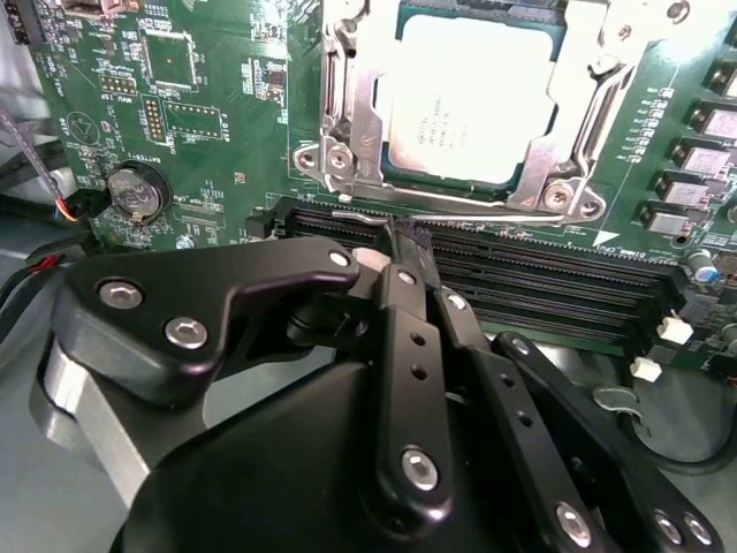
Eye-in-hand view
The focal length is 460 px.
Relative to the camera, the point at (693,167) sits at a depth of 5.0 inches.
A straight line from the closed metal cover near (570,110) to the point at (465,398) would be 3.3 inches long.
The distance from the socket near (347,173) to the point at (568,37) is 2.9 inches.
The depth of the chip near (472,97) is 5.0 inches.
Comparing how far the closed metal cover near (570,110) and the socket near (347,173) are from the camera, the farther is the socket.
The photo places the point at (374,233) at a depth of 6.4 inches.
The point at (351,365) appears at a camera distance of 3.6 inches.
